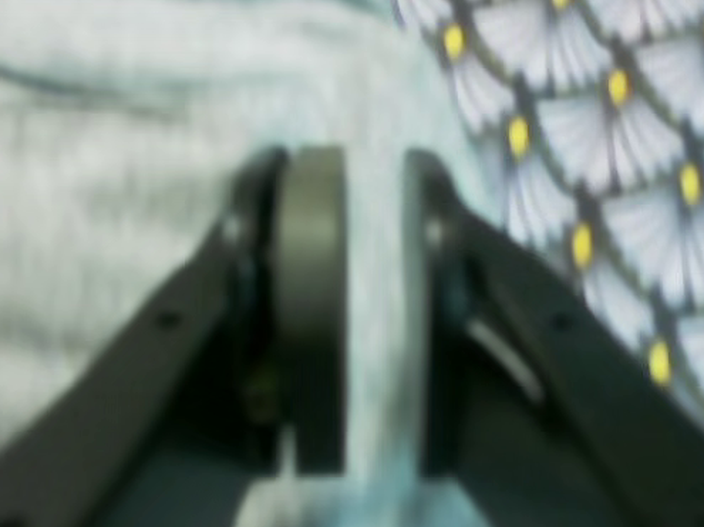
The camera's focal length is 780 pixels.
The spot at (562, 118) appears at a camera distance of 166 millimeters.
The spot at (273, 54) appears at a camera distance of 165 millimeters.
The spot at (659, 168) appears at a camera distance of 164 millimeters.
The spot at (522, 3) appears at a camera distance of 177 millimeters.
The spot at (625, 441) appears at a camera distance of 66 millimeters.
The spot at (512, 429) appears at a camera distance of 82 millimeters.
